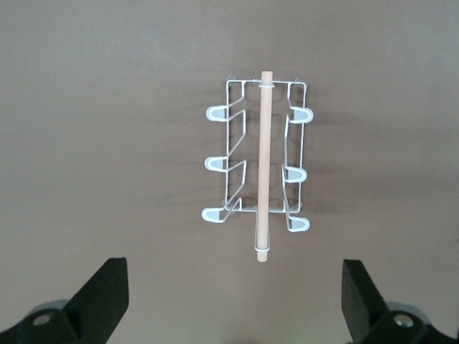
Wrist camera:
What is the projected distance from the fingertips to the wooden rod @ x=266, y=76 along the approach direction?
29 cm
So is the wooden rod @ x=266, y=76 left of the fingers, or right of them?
right
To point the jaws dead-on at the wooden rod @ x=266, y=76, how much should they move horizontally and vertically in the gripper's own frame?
right: 2 cm, then up: 12 cm
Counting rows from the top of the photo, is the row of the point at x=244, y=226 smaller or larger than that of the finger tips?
smaller
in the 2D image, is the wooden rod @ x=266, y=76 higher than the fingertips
yes
